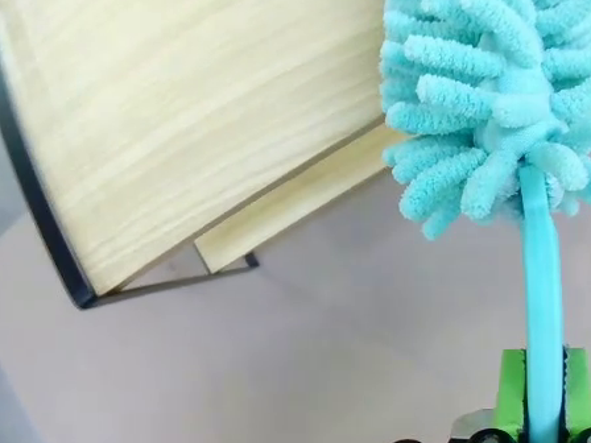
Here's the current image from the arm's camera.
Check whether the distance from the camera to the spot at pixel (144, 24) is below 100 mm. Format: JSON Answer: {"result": false}
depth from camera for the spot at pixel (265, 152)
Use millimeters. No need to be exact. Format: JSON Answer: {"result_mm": 192}
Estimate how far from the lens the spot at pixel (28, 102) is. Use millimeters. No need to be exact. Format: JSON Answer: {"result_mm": 182}
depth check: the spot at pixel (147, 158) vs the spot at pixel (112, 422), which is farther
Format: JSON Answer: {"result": "spot at pixel (112, 422)"}
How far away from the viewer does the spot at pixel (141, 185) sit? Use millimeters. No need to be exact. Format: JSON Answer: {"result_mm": 188}
